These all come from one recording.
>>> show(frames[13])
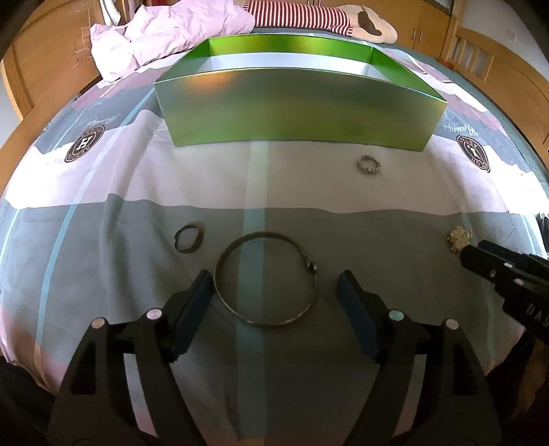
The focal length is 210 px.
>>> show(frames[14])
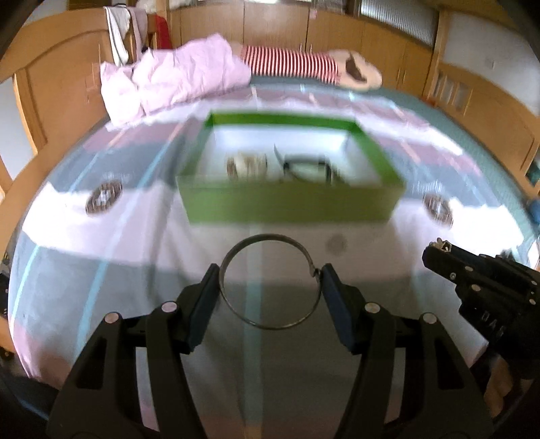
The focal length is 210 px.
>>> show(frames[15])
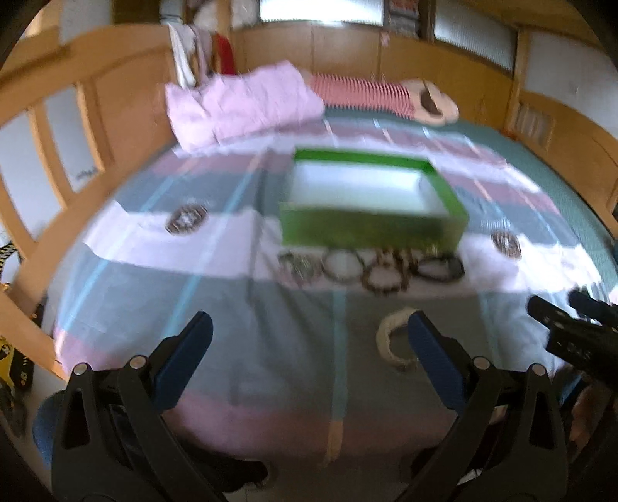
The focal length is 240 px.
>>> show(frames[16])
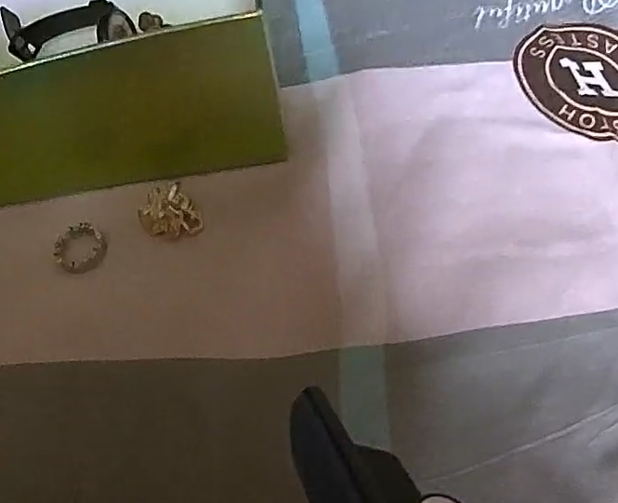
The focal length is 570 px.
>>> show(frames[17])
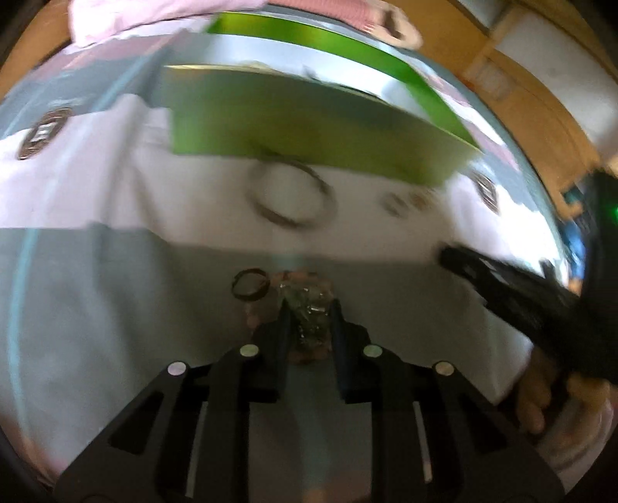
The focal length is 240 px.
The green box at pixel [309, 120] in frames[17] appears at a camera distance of 140 millimetres.
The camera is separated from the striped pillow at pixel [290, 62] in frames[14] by 857 millimetres.
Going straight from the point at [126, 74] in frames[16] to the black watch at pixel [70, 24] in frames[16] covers 136 millimetres.
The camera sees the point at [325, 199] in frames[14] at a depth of 229 millimetres.
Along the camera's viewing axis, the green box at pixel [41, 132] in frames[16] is 202 millimetres out.
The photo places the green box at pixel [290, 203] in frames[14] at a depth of 232 millimetres.
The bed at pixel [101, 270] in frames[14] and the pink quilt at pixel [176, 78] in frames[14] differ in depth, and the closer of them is the bed.
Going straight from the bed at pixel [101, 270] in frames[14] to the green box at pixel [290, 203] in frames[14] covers 255 millimetres.
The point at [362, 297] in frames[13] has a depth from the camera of 85 millimetres.
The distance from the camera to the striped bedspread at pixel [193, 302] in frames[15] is 271 millimetres.
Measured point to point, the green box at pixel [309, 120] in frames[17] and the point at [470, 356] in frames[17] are 229 millimetres apart.
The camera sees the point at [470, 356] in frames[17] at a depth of 157 millimetres.
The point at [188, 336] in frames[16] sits 194 millimetres from the camera.
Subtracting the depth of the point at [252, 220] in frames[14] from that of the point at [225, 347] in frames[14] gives -92 millimetres.
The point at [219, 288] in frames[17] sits 120 millimetres from the camera.
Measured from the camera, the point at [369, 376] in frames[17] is 69 millimetres away.
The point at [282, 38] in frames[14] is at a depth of 914 millimetres.
